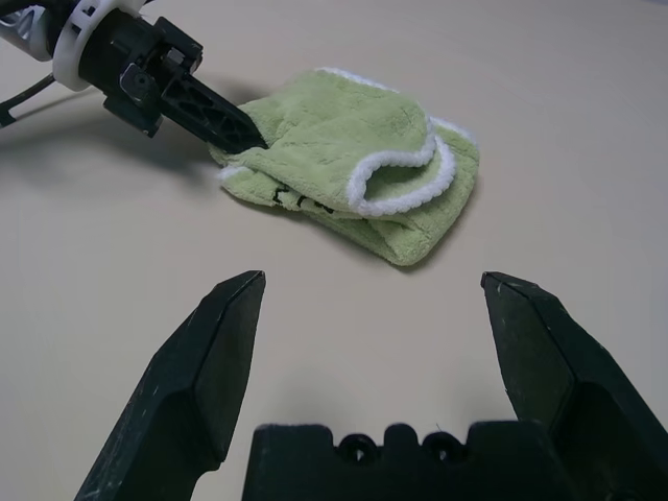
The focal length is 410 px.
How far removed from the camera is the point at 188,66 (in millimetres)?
255

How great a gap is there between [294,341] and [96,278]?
0.347 feet

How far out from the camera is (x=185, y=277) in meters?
0.21

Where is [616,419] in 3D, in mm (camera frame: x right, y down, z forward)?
(49, 28, 69)

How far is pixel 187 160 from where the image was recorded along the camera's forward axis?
0.28m

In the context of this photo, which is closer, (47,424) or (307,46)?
(47,424)

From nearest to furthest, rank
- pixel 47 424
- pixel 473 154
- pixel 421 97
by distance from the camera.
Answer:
pixel 47 424 < pixel 473 154 < pixel 421 97

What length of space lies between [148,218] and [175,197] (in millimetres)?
23

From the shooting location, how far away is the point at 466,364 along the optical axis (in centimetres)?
20.1

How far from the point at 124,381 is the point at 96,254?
78 mm

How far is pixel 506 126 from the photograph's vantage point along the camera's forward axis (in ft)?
1.22

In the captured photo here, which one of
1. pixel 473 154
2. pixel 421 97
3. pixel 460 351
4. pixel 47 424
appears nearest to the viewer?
pixel 47 424

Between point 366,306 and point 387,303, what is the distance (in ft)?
0.04

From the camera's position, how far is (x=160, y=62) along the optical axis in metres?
0.25

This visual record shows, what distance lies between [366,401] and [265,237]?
0.358 ft

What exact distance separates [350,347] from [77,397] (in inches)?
4.64

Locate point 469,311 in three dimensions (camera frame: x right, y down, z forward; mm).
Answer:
(76, 32, 223)

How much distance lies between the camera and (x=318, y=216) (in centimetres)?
24.7

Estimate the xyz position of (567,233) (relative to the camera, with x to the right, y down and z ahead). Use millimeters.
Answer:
(163, -14, 280)

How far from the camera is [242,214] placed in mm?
252

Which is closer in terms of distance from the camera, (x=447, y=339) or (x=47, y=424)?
(x=47, y=424)

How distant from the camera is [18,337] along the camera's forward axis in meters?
0.18
